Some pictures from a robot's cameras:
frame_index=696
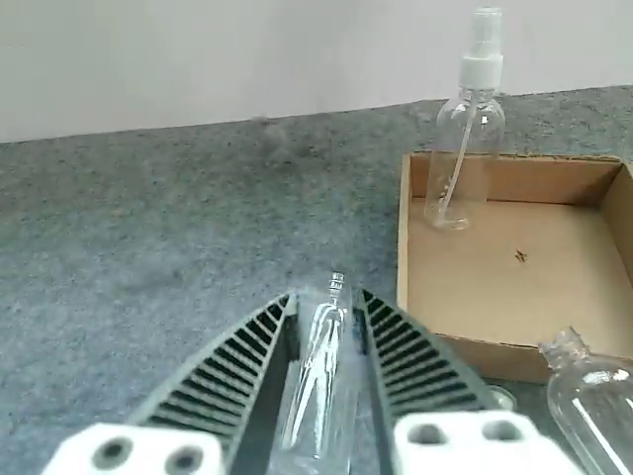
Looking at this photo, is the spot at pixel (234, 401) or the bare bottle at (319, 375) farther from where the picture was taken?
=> bare bottle at (319, 375)
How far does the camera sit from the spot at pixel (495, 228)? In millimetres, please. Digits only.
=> 324
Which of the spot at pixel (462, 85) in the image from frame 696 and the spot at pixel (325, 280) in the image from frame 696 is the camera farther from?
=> spot at pixel (325, 280) in the image from frame 696
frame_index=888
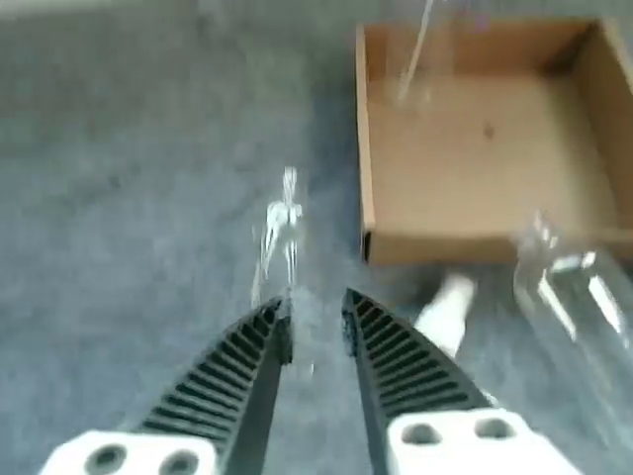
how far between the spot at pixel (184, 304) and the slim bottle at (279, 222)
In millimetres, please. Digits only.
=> 69
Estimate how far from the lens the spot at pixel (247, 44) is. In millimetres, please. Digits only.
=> 335
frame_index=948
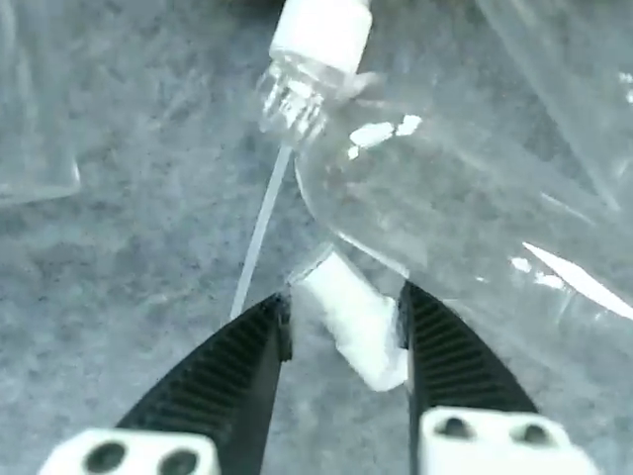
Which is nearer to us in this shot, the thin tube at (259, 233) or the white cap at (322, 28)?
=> white cap
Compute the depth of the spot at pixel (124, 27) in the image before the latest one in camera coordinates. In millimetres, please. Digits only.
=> 352
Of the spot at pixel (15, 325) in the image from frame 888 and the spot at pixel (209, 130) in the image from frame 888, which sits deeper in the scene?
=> spot at pixel (209, 130) in the image from frame 888
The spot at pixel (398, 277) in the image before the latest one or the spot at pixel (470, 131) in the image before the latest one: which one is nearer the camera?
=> spot at pixel (398, 277) in the image before the latest one
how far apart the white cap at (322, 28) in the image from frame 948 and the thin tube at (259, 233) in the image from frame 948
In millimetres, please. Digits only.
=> 59
